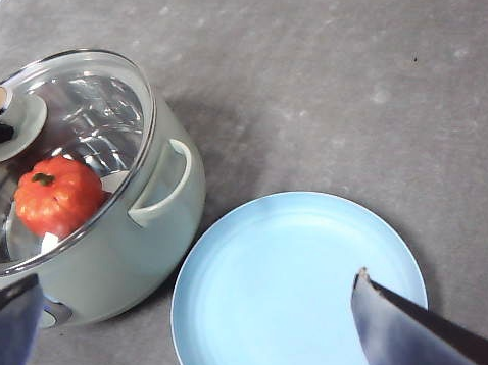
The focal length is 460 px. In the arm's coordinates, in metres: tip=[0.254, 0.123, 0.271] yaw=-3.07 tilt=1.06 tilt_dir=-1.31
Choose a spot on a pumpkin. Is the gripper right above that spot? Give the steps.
Pumpkin: at (56, 195)
Going straight down, the gripper lands: below the image
Gap right in the image ≈ -0.178 m
Gap up in the image ≈ 0.187 m
Image right, in the arm's axes = (cos(yaw), sin(yaw)) = (cos(-3.07), sin(-3.07)) = (-0.997, -0.072)
Image up, in the arm's axes = (-sin(yaw), cos(yaw)) = (0.072, -0.997)
Move = gap right * image right + gap up * image up = -0.178 * (-0.997, -0.072) + 0.187 * (0.072, -0.997) = (0.191, -0.174) m
Goal = tip + move = (0.254, 0.123) + (0.191, -0.174) = (0.445, -0.051) m
Distance to move = sqrt(0.191^2 + (-0.174)^2) = 0.258 m
Lined up (within 0.02 m)? 0.258 >= 0.02, so no
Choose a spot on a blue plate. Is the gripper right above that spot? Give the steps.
Blue plate: at (296, 311)
Going straight down, the gripper lands: below the image
Gap right in the image ≈ 0.005 m
Gap up in the image ≈ 0.096 m
Image right, in the arm's axes = (cos(yaw), sin(yaw)) = (cos(-3.07), sin(-3.07)) = (-0.997, -0.072)
Image up, in the arm's axes = (-sin(yaw), cos(yaw)) = (0.072, -0.997)
Move = gap right * image right + gap up * image up = 0.005 * (-0.997, -0.072) + 0.096 * (0.072, -0.997) = (0.002, -0.096) m
Goal = tip + move = (0.254, 0.123) + (0.002, -0.096) = (0.256, 0.027) m
Distance to move = sqrt(0.002^2 + (-0.096)^2) = 0.096 m
Lined up (within 0.02 m)? 0.096 >= 0.02, so no
